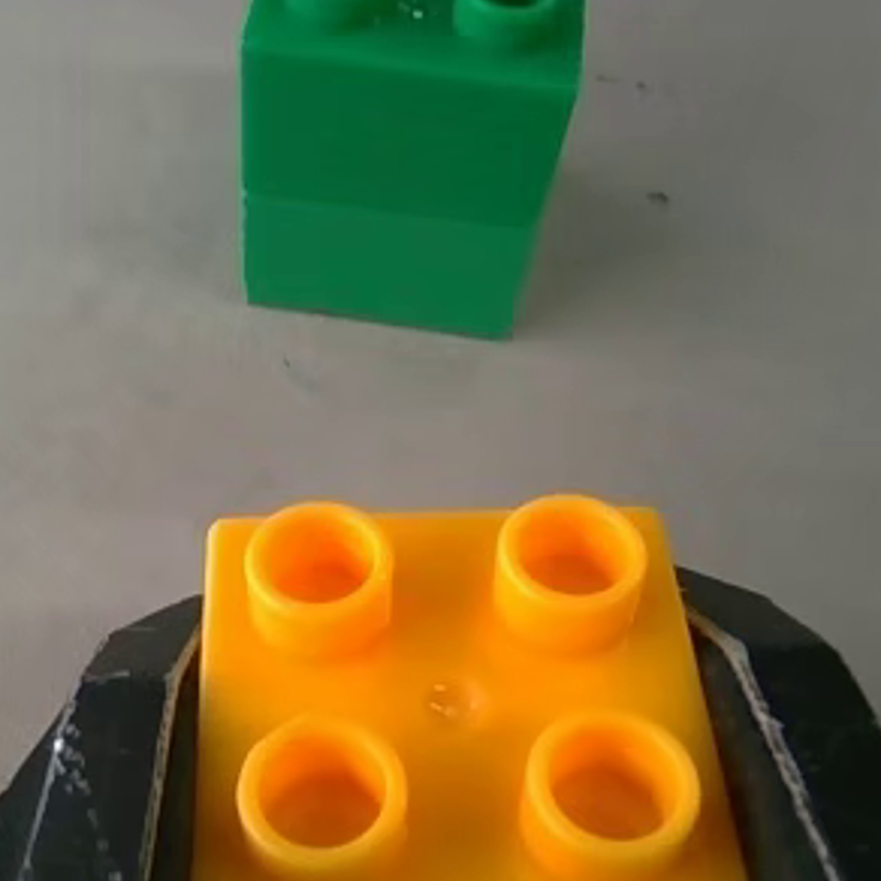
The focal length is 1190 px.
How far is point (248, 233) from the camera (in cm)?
13.0
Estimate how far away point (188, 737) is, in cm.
7.8
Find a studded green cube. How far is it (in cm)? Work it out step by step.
Pixel: (411, 49)
Edge pixels: (243, 60), (573, 98)
Apparent size = √((573 - 243)² + (98 - 60)²) = 332 px
True size ≈ 3.1 cm
Distance from the camera = focal length · true size / apparent size = 1190 · 3.1 / 332 = 11.1 cm
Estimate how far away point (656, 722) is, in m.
0.077
